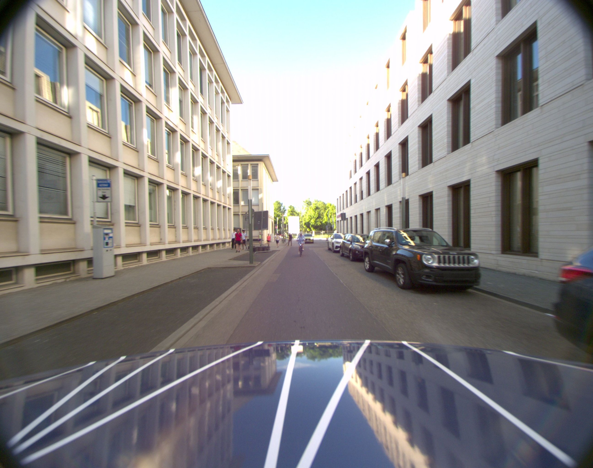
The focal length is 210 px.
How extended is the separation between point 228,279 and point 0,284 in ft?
17.2

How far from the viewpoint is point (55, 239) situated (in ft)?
19.5

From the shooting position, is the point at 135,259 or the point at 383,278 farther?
the point at 135,259

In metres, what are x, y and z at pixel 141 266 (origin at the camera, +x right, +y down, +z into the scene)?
(-6.71, 1.28, 8.96)

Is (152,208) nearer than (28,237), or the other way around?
(28,237)

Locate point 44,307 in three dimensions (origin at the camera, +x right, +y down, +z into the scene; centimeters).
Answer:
(-548, 154, 450)

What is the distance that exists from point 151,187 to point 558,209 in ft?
48.6

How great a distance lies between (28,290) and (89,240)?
204 cm

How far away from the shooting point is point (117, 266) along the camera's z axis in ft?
25.7

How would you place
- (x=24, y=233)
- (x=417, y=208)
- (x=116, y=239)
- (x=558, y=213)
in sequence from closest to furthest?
(x=24, y=233), (x=558, y=213), (x=116, y=239), (x=417, y=208)

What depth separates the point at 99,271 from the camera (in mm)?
6329

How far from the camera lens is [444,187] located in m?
10.1

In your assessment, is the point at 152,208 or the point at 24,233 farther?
the point at 152,208

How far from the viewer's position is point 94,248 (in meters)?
6.30

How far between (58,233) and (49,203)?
1.27 meters

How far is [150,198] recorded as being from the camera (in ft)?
33.5

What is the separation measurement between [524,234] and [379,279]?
4.82m

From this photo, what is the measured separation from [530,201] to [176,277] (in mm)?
12228

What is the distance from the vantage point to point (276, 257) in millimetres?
15309

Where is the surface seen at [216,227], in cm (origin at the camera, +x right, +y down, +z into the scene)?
(-652, -68, 1684)

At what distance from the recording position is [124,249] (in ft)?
26.2

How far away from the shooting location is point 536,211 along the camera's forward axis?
6.62m

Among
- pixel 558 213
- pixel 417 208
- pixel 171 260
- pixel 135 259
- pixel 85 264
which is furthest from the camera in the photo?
pixel 417 208
